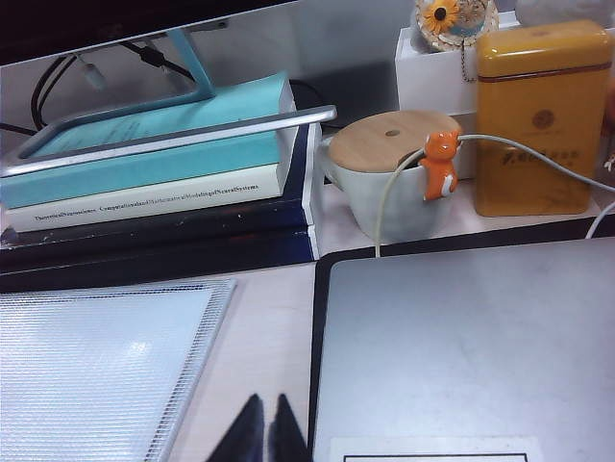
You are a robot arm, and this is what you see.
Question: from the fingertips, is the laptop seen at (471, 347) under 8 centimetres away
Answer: no

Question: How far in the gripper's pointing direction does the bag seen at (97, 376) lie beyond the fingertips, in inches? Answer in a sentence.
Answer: The gripper's remaining advance to be level with the bag seen at (97, 376) is 5.4 inches.

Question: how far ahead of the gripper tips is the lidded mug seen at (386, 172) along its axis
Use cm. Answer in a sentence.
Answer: The along-axis distance from the fingertips to the lidded mug seen at (386, 172) works out to 23.0 centimetres.

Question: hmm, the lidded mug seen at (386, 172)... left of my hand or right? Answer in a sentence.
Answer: Horizontally, the lidded mug seen at (386, 172) is offset from the gripper to the right.

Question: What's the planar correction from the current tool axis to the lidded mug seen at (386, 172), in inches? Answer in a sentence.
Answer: Move the gripper 2.3 inches to the right and 1.9 inches down.

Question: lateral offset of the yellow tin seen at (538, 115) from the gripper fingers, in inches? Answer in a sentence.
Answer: The side-to-side move that centers the gripper on the yellow tin seen at (538, 115) is 6.5 inches to the right.

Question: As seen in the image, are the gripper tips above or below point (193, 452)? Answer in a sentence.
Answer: In the image, the gripper tips are above point (193, 452).

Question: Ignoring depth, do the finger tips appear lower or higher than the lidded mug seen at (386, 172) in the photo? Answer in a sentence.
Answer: The finger tips are lower in the photo.

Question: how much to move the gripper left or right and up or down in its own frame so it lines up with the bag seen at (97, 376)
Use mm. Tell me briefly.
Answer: Shift 140 millimetres to the left and 158 millimetres down.

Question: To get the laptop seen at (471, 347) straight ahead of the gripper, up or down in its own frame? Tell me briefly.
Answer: It's down in the gripper's frame.

